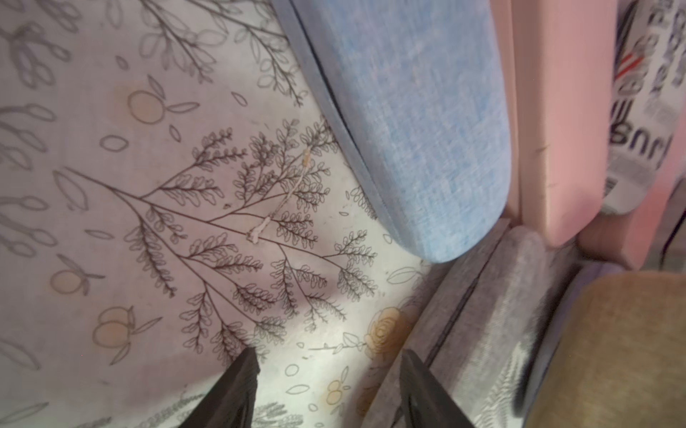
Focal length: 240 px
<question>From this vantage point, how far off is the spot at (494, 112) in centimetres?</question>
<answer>8.8</answer>
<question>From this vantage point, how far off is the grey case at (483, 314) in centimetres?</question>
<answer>11.2</answer>
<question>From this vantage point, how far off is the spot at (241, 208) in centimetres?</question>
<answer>9.0</answer>
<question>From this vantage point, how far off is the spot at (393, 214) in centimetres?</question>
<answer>9.8</answer>
